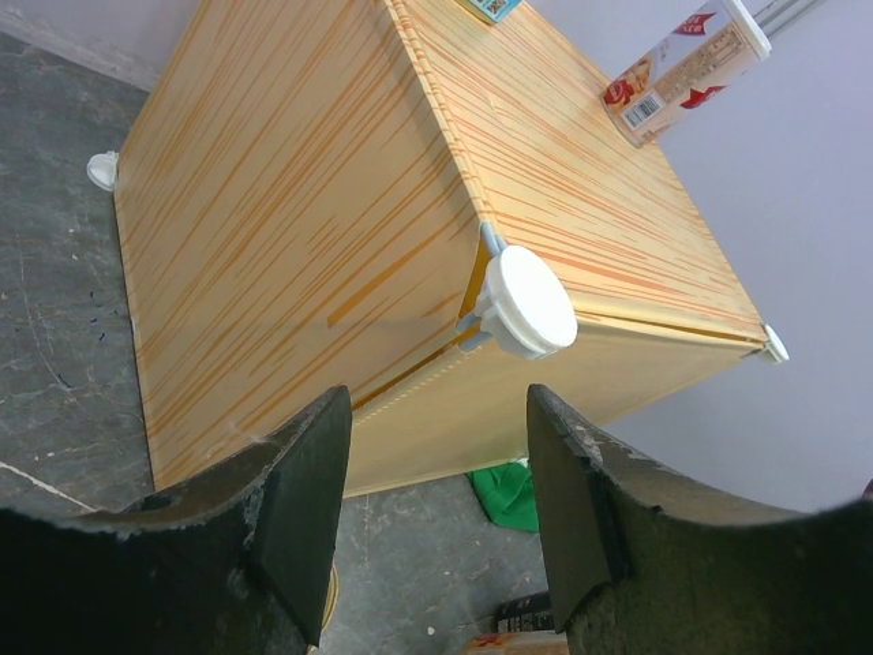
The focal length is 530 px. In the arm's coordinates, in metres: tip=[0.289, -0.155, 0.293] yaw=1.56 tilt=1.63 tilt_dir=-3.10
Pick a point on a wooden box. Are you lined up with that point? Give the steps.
Wooden box: at (322, 150)
Spot straight below the gripper: (97, 618)
Offset right in the picture ≈ -0.039 m (as if seen from straight overhead; perspective puts the point's pixel right of the landing spot)
Offset up in the picture ≈ 0.135 m
Picture right, in the arm's axes = (cos(yaw), sin(yaw)) = (cos(1.56), sin(1.56)) = (0.011, 1.000)
Picture up, in the arm's axes = (-sin(yaw), cos(yaw)) = (-1.000, 0.011)
Move = offset right × picture right + offset up × picture up = -0.039 × (0.011, 1.000) + 0.135 × (-1.000, 0.011) = (-0.135, -0.038) m
Target = tip + move = (0.289, -0.155) + (-0.135, -0.038) = (0.154, -0.193) m
Length of the move = √((-0.135)² + (-0.038)²) = 0.140 m
Lined up (within 0.02 m)? 0.140 ≥ 0.02, so no
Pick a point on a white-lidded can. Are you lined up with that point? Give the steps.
White-lidded can: at (719, 41)
Spot straight below the gripper: (97, 618)
Offset right in the picture ≈ 0.177 m
Offset up in the picture ≈ 0.357 m
Picture right, in the arm's axes = (cos(yaw), sin(yaw)) = (cos(1.56), sin(1.56)) = (0.011, 1.000)
Picture up, in the arm's axes = (-sin(yaw), cos(yaw)) = (-1.000, 0.011)
Move = offset right × picture right + offset up × picture up = 0.177 × (0.011, 1.000) + 0.357 × (-1.000, 0.011) = (-0.355, 0.181) m
Target = tip + move = (0.289, -0.155) + (-0.355, 0.181) = (-0.066, 0.026) m
Length of the move = √((-0.355)² + 0.181²) = 0.398 m
Lined up (within 0.02 m)? 0.398 ≥ 0.02, so no
